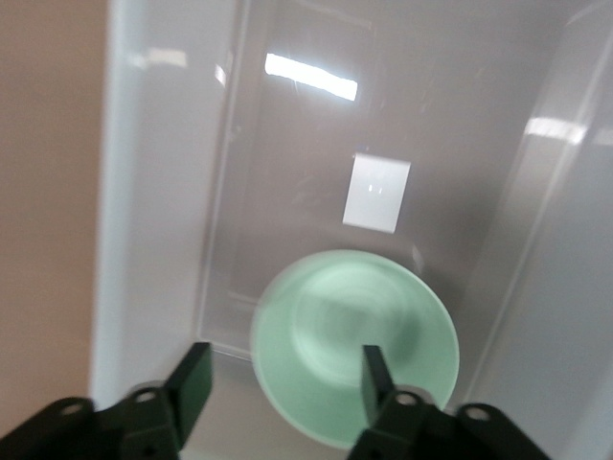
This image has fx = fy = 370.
How far is the white label from me, looking through this camera? Reply in plain English. The distance from the camera to the white label is 24.0 centimeters.
Grasp planning: width of the white label? Reply in plain English. The real width of the white label is roughly 3.4 centimeters.
